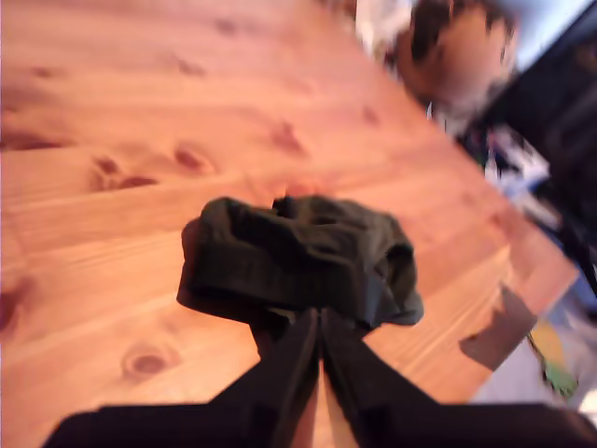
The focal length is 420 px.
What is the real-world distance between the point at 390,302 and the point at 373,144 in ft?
0.973

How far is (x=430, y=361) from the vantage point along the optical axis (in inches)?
14.59

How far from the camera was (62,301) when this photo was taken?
10.05 inches

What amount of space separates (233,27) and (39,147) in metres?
0.401

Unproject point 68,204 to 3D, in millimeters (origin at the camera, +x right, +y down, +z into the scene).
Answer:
(-171, -20, 301)

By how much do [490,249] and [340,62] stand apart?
419mm

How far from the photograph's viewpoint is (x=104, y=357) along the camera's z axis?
0.246 metres

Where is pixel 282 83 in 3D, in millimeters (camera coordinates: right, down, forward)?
(-37, -206, 583)

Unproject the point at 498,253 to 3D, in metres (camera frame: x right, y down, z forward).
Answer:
(0.252, 0.028, 0.563)

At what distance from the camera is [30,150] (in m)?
0.316

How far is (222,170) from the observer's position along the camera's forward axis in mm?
403

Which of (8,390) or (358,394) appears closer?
(358,394)

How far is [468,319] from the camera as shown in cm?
43.6

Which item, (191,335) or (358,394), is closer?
(358,394)

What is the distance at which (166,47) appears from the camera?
1.649 ft

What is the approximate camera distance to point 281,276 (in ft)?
1.009

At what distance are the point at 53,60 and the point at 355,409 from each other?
0.445 metres

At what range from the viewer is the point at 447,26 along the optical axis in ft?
2.891

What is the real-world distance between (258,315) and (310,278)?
0.049 metres

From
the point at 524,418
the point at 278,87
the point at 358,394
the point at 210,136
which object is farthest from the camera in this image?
the point at 278,87

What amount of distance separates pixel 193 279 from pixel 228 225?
0.048 m

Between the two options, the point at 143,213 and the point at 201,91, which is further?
the point at 201,91

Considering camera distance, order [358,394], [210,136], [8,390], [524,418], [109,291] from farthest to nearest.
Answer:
[210,136] > [109,291] > [8,390] > [358,394] > [524,418]
